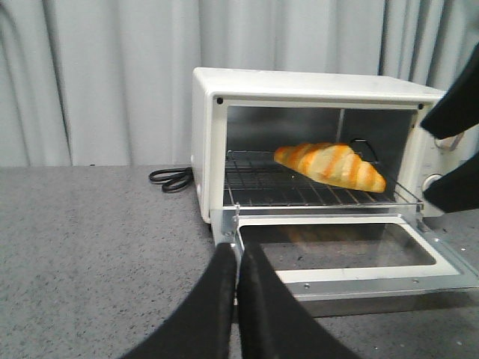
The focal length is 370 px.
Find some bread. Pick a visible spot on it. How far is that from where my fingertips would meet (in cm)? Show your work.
Where the fingertips would meet: at (238, 269), depth ≈ 11.6 cm
Bread: at (330, 164), depth ≈ 49.2 cm
Ahead = object depth - fingertip depth = 49.2 - 11.6 = 37.6 cm
Right of the fingertips ≈ 12.1 cm
Down from the fingertips ≈ -3.4 cm
Distance = √(ahead² + right² + down²) = √(37.6² + 12.1² + (-3.4)²) = 39.6 cm
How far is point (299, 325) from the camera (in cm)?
7.0
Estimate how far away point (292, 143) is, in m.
0.707
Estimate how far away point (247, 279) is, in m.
0.090
